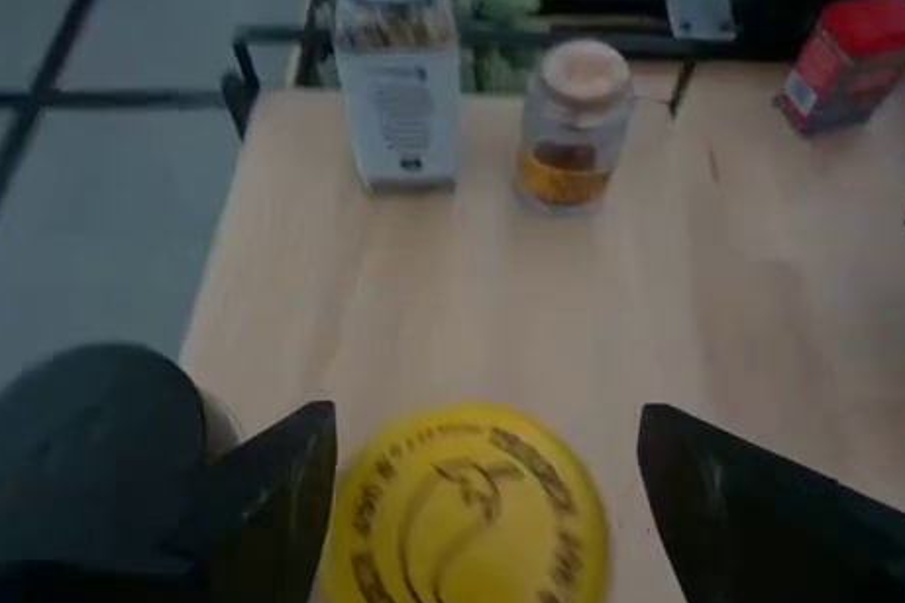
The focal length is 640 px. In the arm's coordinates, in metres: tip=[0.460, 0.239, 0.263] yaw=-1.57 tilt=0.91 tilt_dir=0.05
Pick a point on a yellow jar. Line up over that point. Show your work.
Yellow jar: at (466, 533)
Spot straight below the gripper: (492, 433)
Gap right in the image ~ -0.005 m
Gap up in the image ~ -0.019 m
Image right, in the arm's axes = (cos(yaw), sin(yaw)) = (cos(-1.57), sin(-1.57)) = (0.001, -1.000)
Image up, in the arm's axes = (-sin(yaw), cos(yaw)) = (1.000, 0.001)
Move = gap right * image right + gap up * image up = -0.005 * (0.001, -1.000) + (-0.019) * (1.000, 0.001) = (-0.019, 0.005) m
Target = tip + move = (0.460, 0.239) + (-0.019, 0.005) = (0.441, 0.244) m
Distance to move = sqrt((-0.019)**2 + 0.005**2) = 0.01965 m
Lined up to begin with (within 0.02 m)? 0.01965 < 0.02, so yes
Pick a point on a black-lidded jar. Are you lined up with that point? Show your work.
Black-lidded jar: at (77, 452)
Spot straight below the gripper: (492, 433)
Gap right in the image ~ -0.068 m
Gap up in the image ~ -0.006 m
Image right, in the arm's axes = (cos(yaw), sin(yaw)) = (cos(-1.57), sin(-1.57)) = (0.001, -1.000)
Image up, in the arm's axes = (-sin(yaw), cos(yaw)) = (1.000, 0.001)
Move = gap right * image right + gap up * image up = -0.068 * (0.001, -1.000) + (-0.006) * (1.000, 0.001) = (-0.006, 0.068) m
Target = tip + move = (0.460, 0.239) + (-0.006, 0.068) = (0.454, 0.307) m
Distance to move = sqrt((-0.006)**2 + 0.068**2) = 0.068 m
Lined up (within 0.02 m)? 0.068 >= 0.02, so no
